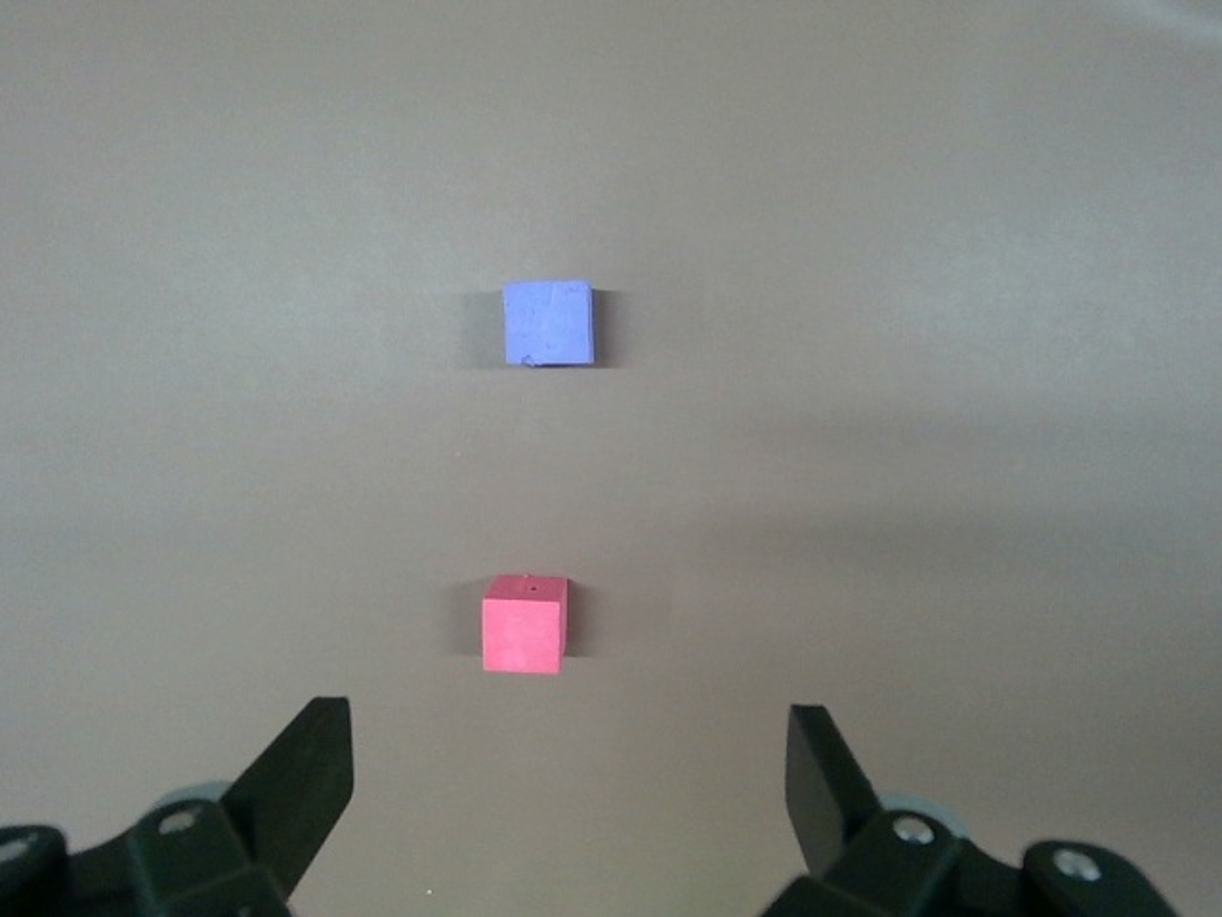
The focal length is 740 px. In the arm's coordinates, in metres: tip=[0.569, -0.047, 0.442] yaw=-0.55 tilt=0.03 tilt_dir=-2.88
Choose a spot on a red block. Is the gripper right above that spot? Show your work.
Red block: at (524, 625)
Where the gripper would land: (617, 482)
Gap right in the image ~ -0.072 m
Gap up in the image ~ -0.103 m
Image right, in the arm's axes = (cos(yaw), sin(yaw)) = (cos(-0.55), sin(-0.55)) = (0.853, -0.523)
Image up, in the arm's axes = (-sin(yaw), cos(yaw)) = (0.523, 0.853)
Move = gap right * image right + gap up * image up = -0.072 * (0.853, -0.523) + (-0.103) * (0.523, 0.853) = (-0.115, -0.050) m
New position = tip + move = (0.569, -0.047) + (-0.115, -0.050) = (0.454, -0.097) m
Length of the move = sqrt((-0.115)**2 + (-0.050)**2) = 0.125 m
Lined up (within 0.02 m)? 0.125 >= 0.02, so no
